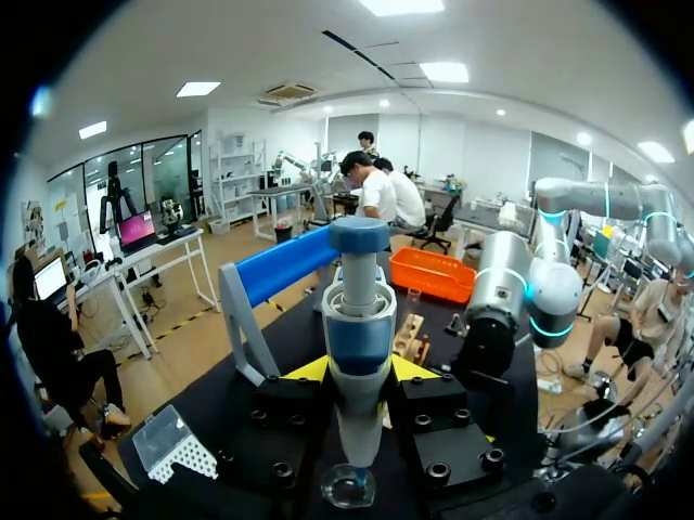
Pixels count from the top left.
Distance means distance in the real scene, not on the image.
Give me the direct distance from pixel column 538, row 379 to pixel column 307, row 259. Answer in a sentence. The direct distance between pixel column 538, row 379 and pixel column 307, row 259 works out to 1.73 m.
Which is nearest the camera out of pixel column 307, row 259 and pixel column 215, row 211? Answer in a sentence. Of pixel column 307, row 259 and pixel column 215, row 211, the lower depth value goes to pixel column 307, row 259.
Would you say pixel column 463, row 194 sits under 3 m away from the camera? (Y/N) N
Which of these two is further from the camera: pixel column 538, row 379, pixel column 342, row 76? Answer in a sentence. From the camera's viewpoint, the farther of pixel column 538, row 379 and pixel column 342, row 76 is pixel column 342, row 76.
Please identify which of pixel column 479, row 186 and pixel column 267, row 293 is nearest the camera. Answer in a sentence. Depth-wise, of pixel column 479, row 186 and pixel column 267, row 293, the nearer is pixel column 267, row 293.
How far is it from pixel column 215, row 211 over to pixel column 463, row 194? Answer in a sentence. Measured in 3D, the distance from pixel column 215, row 211 to pixel column 463, row 194 is 5.35 m.
